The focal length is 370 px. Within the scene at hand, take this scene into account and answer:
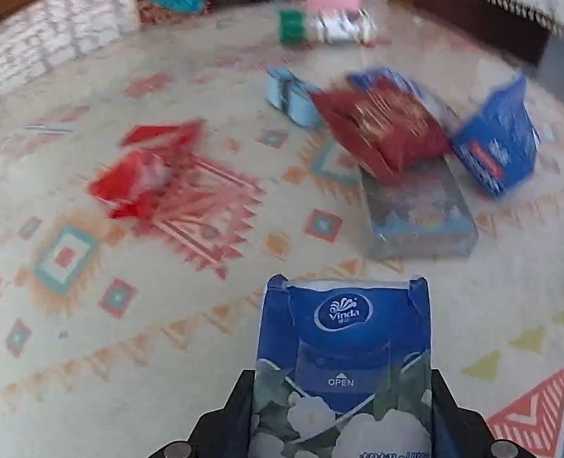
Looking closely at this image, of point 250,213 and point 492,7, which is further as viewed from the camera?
point 492,7

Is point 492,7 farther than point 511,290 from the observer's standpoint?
Yes

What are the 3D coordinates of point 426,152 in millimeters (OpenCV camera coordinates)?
(76, -43, 186)

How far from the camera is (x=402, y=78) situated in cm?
24.1

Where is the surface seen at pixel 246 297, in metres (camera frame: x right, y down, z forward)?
(-0.017, 0.031, 0.171)

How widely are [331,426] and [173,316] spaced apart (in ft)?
0.334

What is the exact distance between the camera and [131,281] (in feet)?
0.603

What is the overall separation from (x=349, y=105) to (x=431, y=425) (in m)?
0.146

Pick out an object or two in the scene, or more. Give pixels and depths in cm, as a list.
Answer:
- blue tissue pack (343, 388): 9.6 cm
- red snack bag (382, 122): 17.1 cm
- blue bag (496, 140): 17.6 cm
- red wrapper (141, 175): 20.5 cm
- grey flat pack (418, 217): 17.2 cm
- patterned tablecloth (41, 364): 15.5 cm

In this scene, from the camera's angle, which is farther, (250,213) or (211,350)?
(250,213)

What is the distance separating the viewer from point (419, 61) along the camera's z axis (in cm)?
34.8

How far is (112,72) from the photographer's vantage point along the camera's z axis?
403 mm

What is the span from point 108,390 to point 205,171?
0.145m

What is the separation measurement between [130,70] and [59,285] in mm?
306

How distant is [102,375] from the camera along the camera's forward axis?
0.149 m

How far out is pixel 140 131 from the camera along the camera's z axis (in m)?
0.247

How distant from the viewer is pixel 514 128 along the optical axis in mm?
180

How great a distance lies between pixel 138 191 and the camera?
0.203 metres
